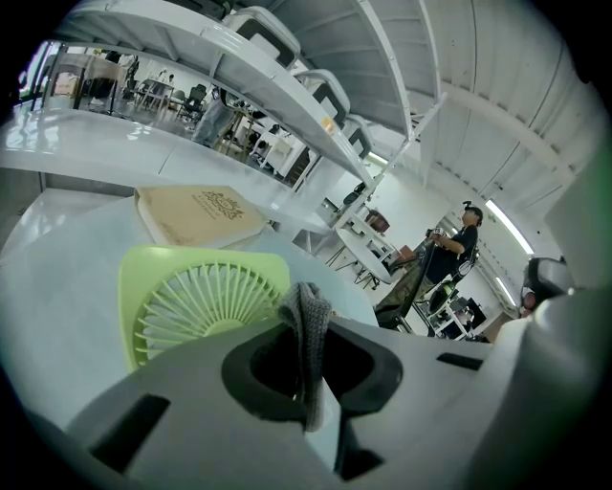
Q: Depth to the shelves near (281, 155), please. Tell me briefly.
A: It's 125.6 inches away.
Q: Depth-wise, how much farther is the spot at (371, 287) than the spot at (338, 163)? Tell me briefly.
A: 61.3 inches, approximately.
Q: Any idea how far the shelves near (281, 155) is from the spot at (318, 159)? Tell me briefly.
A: My estimate is 99.2 inches.
